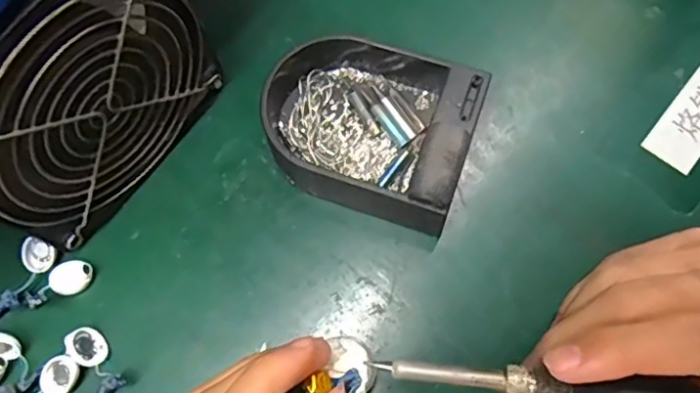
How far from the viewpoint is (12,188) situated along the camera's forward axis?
0.22 meters

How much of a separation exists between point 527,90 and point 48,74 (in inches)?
8.72

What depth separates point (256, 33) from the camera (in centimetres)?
32.0

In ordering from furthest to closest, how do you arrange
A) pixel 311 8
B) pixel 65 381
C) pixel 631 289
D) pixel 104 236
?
pixel 311 8 → pixel 104 236 → pixel 65 381 → pixel 631 289

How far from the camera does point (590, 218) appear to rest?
0.935ft

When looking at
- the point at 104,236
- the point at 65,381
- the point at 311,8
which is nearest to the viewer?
the point at 65,381

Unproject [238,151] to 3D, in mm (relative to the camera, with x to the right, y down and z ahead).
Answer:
(-57, -23, 299)

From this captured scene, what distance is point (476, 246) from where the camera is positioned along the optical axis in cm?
28.3

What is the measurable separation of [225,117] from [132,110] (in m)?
0.06

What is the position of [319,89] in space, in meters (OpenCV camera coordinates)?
(-0.016, -0.055, 0.300)

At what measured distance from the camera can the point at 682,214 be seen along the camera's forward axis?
28.1 centimetres

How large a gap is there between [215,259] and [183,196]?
3.7 cm

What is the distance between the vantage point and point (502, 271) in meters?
0.28

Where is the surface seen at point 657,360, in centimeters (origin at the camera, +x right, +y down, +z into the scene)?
(10.4, 5.5, 19.7)

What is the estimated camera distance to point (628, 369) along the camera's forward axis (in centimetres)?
19.7

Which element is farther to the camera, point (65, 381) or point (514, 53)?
point (514, 53)

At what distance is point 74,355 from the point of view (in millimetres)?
259

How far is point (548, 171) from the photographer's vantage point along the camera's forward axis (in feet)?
0.96

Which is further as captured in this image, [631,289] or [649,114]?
[649,114]

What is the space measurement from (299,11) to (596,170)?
17.9 cm

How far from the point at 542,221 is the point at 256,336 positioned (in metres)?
0.15

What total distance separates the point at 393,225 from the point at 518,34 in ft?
0.42

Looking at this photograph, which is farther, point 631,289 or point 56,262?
point 56,262
